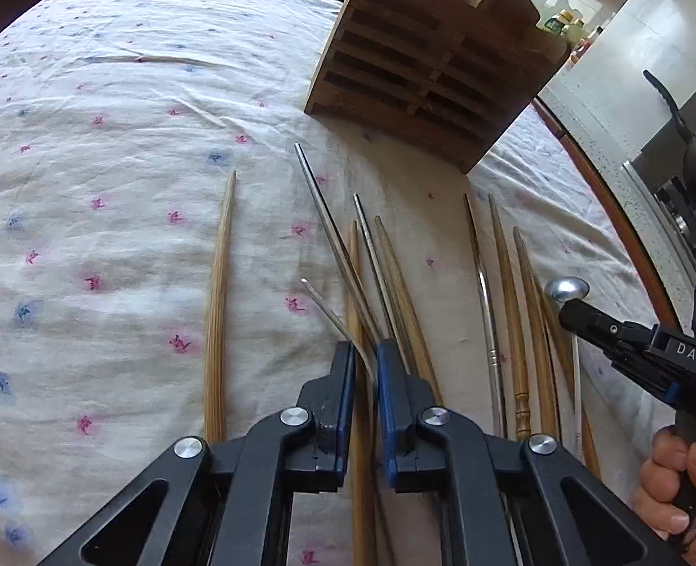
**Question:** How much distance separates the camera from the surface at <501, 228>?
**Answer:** 235 mm.

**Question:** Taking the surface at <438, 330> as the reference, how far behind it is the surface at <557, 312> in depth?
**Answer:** 50 mm.

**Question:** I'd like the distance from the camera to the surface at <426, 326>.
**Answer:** 164 mm.

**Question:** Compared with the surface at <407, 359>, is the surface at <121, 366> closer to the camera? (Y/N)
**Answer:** Y.

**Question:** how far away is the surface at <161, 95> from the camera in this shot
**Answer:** 168 mm.

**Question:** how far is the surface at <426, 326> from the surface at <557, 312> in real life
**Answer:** 122 mm.

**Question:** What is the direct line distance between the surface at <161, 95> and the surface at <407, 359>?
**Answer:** 203 mm.

